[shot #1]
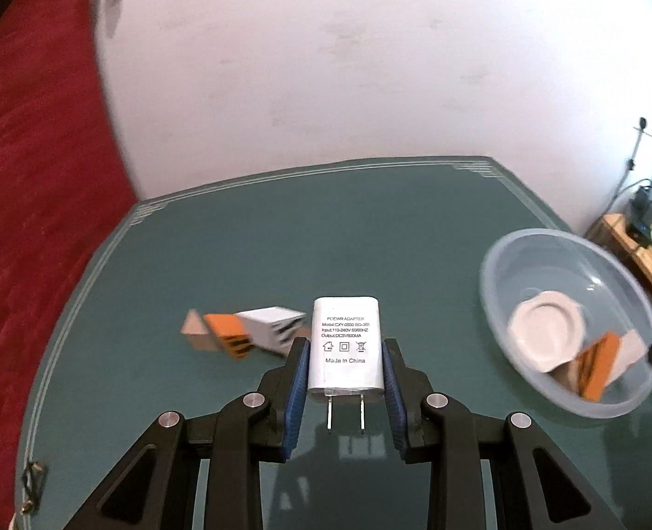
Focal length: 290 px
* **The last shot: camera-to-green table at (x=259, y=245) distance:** 34.4 cm.
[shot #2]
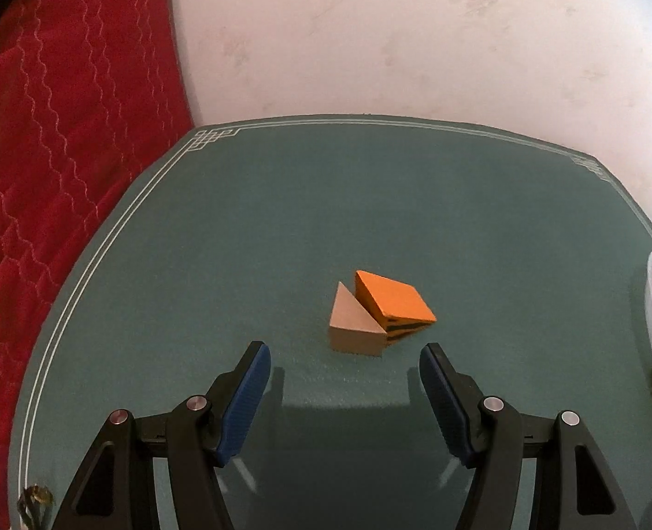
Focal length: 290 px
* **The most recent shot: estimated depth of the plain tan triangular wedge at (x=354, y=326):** 13.5 cm.
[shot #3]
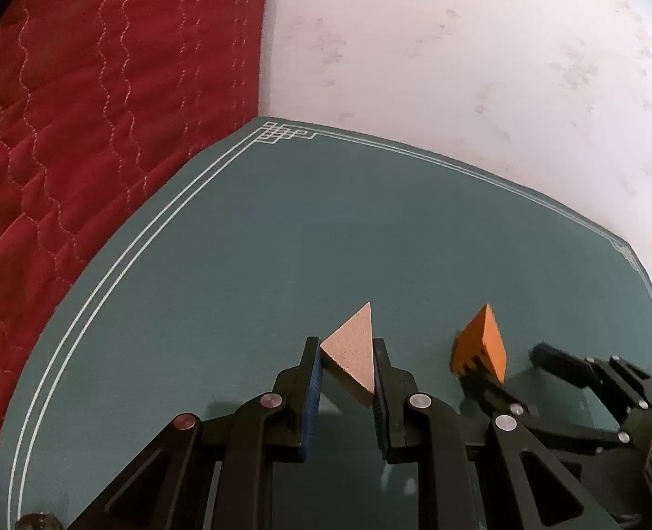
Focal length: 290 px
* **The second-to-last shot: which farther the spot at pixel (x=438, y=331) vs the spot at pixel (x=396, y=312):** The spot at pixel (x=438, y=331).
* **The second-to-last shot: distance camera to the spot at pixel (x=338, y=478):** 10.9 cm.
